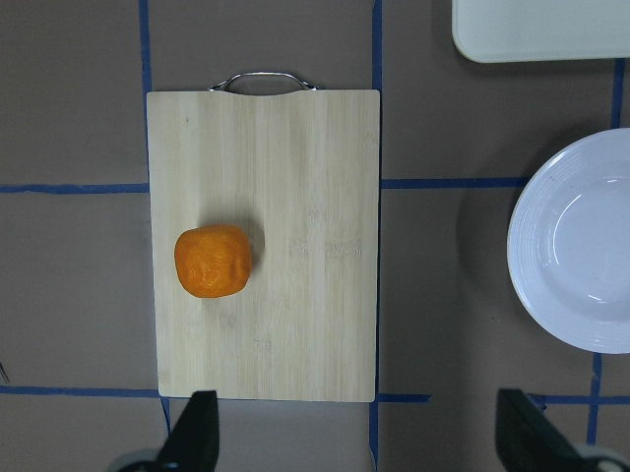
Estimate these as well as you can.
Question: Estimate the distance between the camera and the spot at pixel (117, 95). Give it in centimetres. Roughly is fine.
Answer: Approximately 49 centimetres.

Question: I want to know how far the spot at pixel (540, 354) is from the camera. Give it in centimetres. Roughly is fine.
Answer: Approximately 49 centimetres.

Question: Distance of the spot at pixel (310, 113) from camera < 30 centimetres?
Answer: No.

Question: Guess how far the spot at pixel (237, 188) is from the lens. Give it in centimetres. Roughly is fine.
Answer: Approximately 48 centimetres.

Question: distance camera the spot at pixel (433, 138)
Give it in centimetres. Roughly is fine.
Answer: Approximately 47 centimetres.

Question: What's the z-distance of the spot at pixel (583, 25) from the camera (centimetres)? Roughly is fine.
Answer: Approximately 45 centimetres.

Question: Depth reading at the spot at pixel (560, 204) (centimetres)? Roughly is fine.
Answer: Approximately 46 centimetres.

